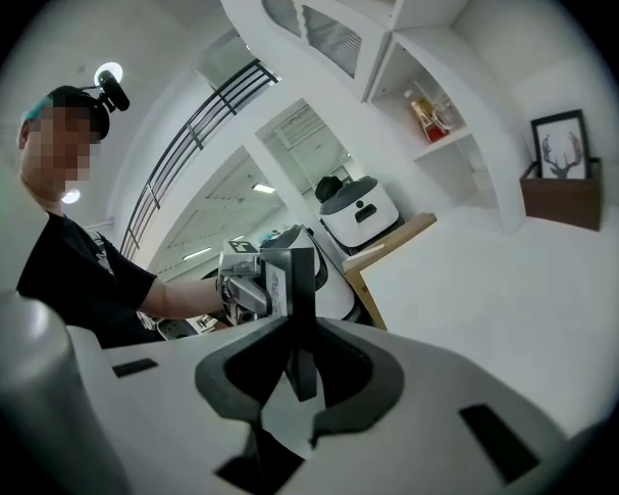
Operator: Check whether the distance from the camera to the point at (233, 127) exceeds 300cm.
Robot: no
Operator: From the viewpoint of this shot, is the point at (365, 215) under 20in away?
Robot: no
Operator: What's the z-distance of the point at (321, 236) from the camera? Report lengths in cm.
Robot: roughly 180.2cm
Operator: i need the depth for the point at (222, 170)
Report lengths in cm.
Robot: roughly 199.7cm
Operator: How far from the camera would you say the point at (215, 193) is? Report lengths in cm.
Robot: roughly 269.0cm
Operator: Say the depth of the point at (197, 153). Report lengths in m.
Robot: roughly 1.955m
